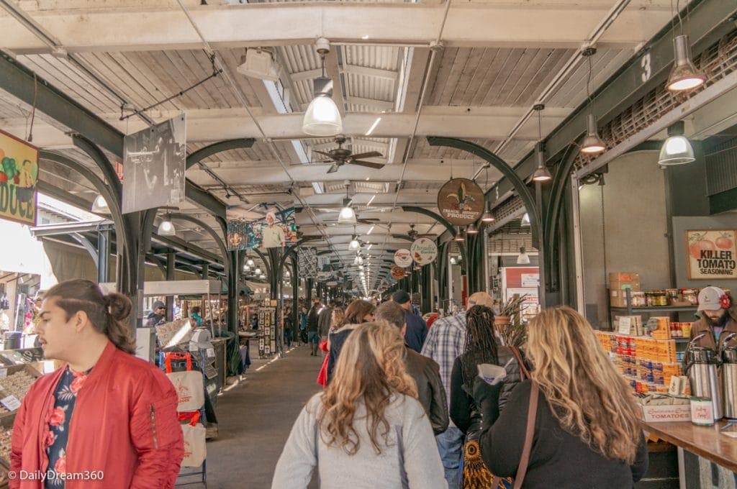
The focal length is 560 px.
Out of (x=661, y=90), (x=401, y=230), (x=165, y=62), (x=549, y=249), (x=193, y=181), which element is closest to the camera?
(x=661, y=90)

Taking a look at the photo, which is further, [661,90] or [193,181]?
[193,181]

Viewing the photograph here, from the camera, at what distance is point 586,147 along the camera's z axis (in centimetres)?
537

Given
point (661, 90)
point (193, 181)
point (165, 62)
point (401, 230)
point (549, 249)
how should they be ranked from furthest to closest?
point (401, 230) → point (193, 181) → point (549, 249) → point (165, 62) → point (661, 90)

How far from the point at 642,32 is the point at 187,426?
5861 mm

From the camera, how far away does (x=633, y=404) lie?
2.15 m

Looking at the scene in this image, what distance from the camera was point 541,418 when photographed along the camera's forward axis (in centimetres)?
205

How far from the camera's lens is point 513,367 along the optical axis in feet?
9.12

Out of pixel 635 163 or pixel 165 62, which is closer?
pixel 165 62

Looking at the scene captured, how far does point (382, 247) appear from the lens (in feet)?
83.7

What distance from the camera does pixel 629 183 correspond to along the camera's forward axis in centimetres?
879

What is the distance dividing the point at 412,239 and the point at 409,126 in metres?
11.9

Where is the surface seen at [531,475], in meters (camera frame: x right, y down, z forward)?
(0.61, 0.86, 2.07)

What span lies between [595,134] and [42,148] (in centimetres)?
741

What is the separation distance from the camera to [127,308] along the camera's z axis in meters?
2.57

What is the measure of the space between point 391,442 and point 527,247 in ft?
52.3

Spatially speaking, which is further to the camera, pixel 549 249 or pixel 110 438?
pixel 549 249

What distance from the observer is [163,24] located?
5406 millimetres

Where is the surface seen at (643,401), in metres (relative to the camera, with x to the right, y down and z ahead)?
(1.83, 1.05, 3.72)

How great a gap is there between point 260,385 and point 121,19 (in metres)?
8.43

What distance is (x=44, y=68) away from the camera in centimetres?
648

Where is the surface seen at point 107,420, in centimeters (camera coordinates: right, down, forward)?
(-101, 68, 216)

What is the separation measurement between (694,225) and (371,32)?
5.90 meters
